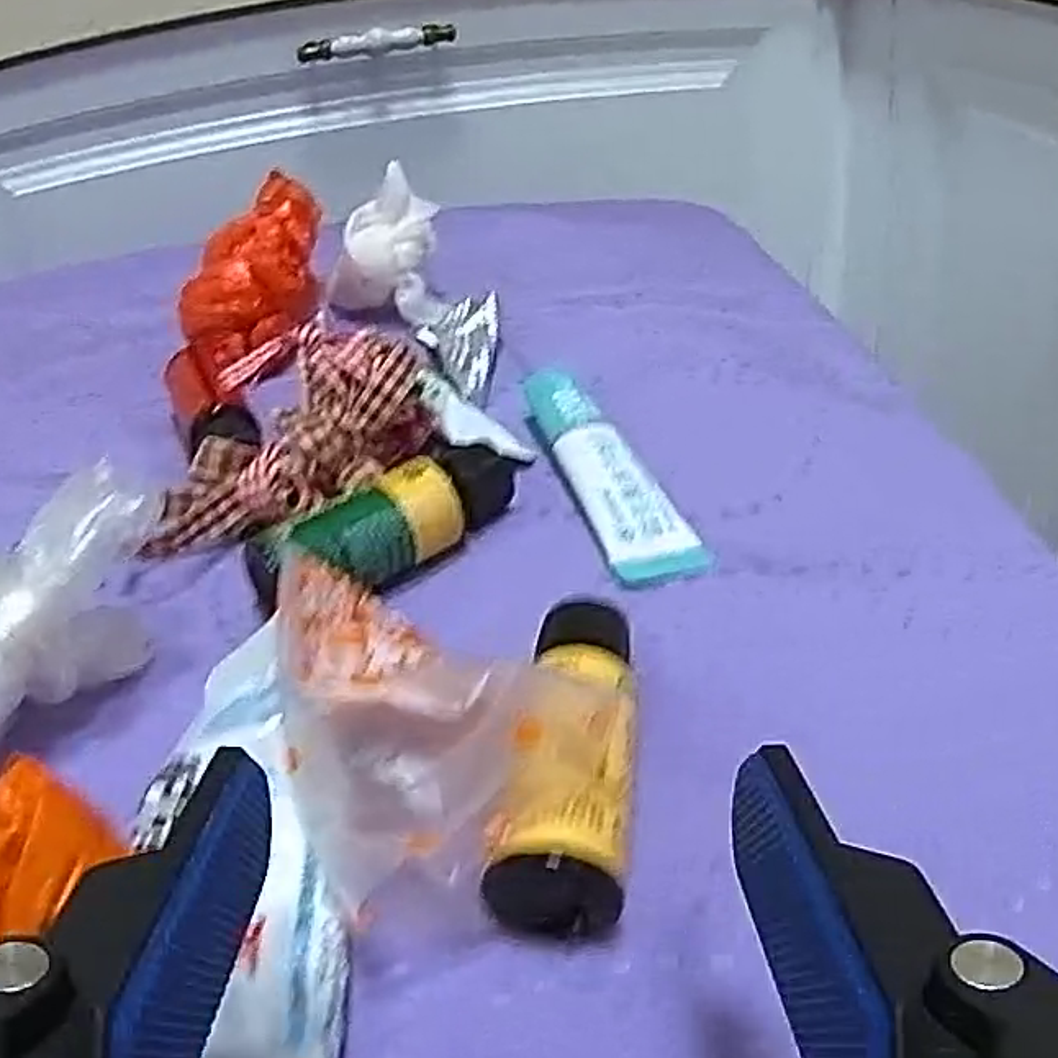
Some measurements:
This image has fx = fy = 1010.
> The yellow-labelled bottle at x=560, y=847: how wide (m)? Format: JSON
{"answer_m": 0.020}
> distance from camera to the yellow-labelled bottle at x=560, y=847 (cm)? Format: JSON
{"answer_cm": 15.4}
